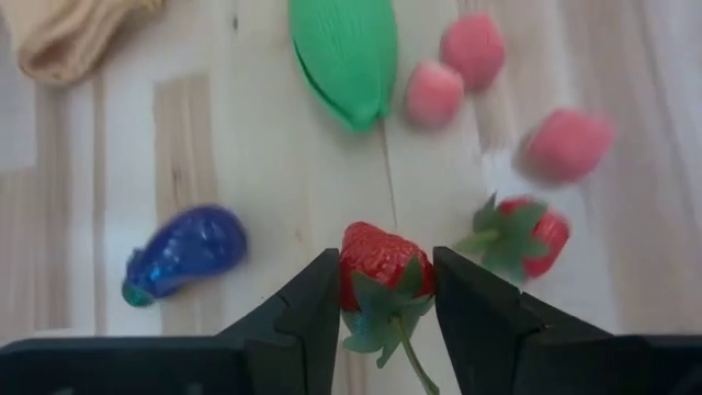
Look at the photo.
How far ahead of the fingertips is the red strawberry near (552, 230), measured along the gripper's pointing direction?
=> roughly 2.4 cm
quick one: wrist camera frame, up or down for the fingers to point at the yellow cloth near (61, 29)
=> up
left or right to line up w/ the yellow cloth?
=> left
